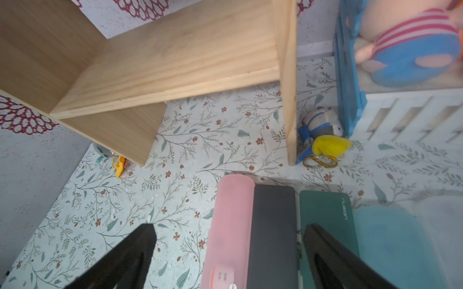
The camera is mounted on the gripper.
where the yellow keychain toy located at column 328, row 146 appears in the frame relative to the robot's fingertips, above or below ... Above.
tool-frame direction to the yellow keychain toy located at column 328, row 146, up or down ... Down.
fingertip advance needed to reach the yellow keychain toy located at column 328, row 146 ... 17.3 cm.
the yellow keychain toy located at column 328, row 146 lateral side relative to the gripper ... Right.
